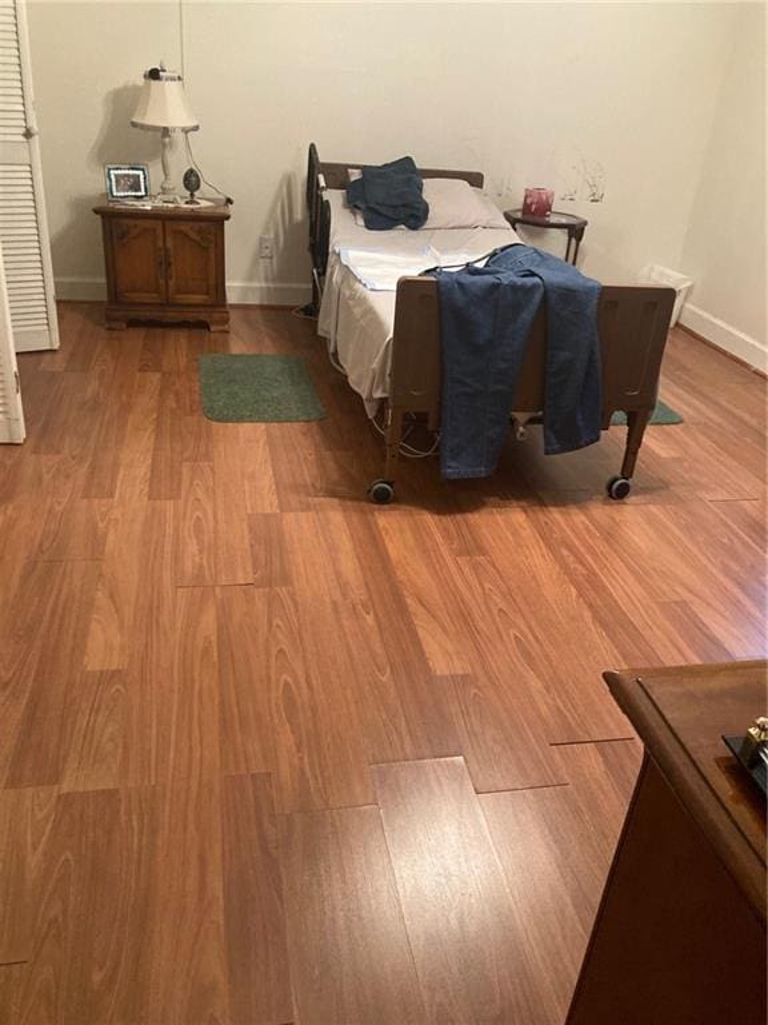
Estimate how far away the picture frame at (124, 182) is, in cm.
387.3
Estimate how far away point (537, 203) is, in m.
4.285
